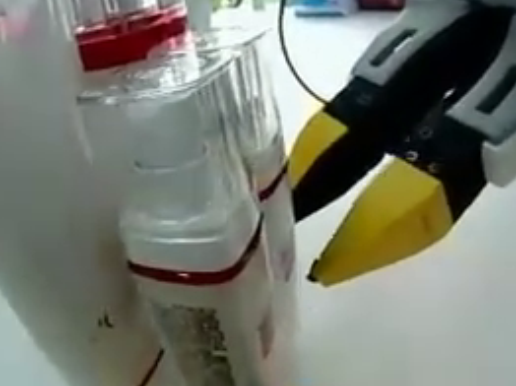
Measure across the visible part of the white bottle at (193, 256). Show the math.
Actual size ≈ 2.9 cm
Edge pixels: (132, 271), (262, 240)
Apparent size = sqrt((262 - 132)^2 + (271 - 240)^2) = 134 px
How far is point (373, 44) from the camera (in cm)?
16.3
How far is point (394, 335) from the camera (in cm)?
15.8
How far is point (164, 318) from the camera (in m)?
0.093
